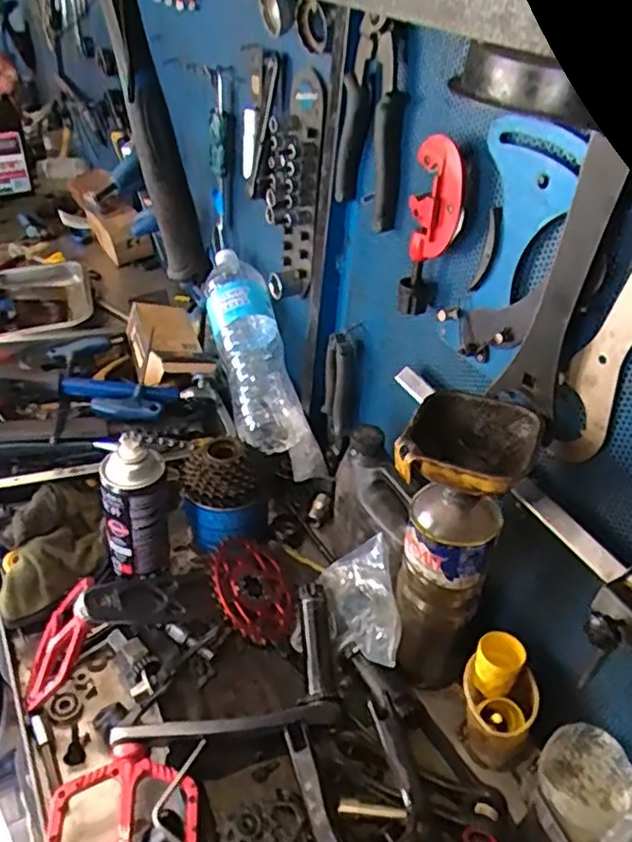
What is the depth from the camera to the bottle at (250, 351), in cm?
88.6
